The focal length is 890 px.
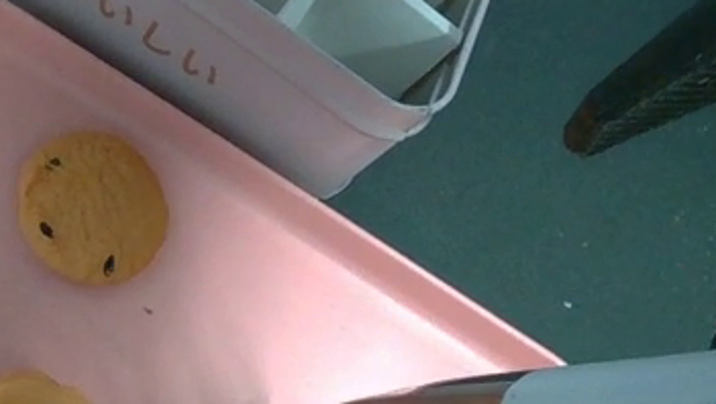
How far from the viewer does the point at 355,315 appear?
0.264 m

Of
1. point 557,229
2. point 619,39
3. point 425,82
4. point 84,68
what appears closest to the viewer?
point 84,68

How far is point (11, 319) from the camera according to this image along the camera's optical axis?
0.210 meters

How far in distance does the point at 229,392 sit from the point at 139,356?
2.7 cm

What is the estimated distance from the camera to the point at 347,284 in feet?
0.874

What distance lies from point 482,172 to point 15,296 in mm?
169

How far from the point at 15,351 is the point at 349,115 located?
0.104 meters

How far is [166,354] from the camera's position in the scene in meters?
0.228

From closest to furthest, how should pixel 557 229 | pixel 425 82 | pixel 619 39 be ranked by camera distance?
pixel 425 82 < pixel 557 229 < pixel 619 39

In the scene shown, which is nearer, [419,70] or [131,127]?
[131,127]

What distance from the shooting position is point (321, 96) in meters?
0.233

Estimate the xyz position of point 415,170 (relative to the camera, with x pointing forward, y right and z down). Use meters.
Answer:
(0.302, 0.018, -0.010)

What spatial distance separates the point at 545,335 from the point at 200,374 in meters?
0.126

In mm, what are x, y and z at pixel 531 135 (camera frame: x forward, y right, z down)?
(339, 61, -24)

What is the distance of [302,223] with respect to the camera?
26.2 cm

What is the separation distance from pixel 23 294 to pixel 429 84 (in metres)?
0.129

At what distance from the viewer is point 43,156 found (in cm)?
22.6

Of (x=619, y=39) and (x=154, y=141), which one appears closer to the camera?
(x=154, y=141)

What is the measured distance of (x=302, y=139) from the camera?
0.817 ft

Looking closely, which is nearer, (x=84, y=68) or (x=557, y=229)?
(x=84, y=68)

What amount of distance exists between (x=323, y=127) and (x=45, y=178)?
0.246 ft

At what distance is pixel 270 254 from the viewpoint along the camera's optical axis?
257 mm

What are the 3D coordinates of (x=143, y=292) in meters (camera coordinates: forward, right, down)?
(0.231, -0.057, 0.024)
